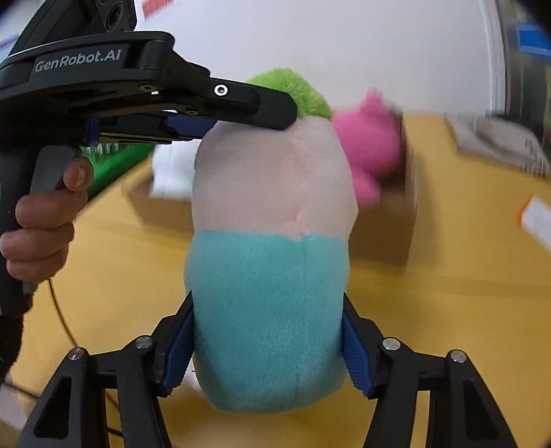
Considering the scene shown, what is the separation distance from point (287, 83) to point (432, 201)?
326 mm

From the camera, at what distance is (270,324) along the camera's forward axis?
87 millimetres

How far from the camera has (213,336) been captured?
0.301 feet

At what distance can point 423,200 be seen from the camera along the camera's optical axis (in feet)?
1.090

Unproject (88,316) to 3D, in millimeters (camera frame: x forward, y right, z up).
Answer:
(265, -273, -135)

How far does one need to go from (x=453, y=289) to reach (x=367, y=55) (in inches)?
33.40

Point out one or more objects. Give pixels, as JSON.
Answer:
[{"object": "cardboard box", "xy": [405, 191]}]

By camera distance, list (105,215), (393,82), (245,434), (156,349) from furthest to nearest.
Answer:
(393,82) → (105,215) → (245,434) → (156,349)

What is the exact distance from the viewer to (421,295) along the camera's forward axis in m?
0.214

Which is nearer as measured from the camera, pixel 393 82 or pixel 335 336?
pixel 335 336

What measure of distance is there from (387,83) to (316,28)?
33.5 centimetres

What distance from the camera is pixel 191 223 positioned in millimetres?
355

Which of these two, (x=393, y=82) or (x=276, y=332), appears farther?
(x=393, y=82)

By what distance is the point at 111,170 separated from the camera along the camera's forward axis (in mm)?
1025

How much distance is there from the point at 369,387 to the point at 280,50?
103.7 cm

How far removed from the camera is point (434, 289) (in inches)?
8.43

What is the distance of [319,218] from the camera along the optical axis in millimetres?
103

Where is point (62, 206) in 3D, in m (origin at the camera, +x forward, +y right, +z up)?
(0.095, -0.113, 0.010)
